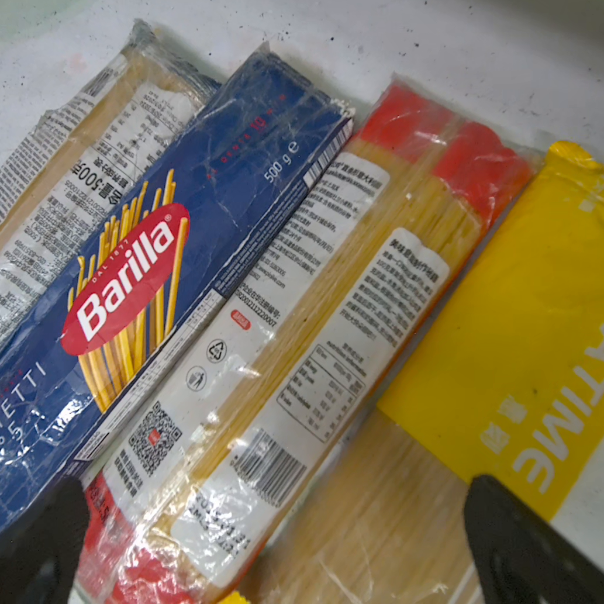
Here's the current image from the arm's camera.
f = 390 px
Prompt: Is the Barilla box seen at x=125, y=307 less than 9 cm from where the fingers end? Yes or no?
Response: no

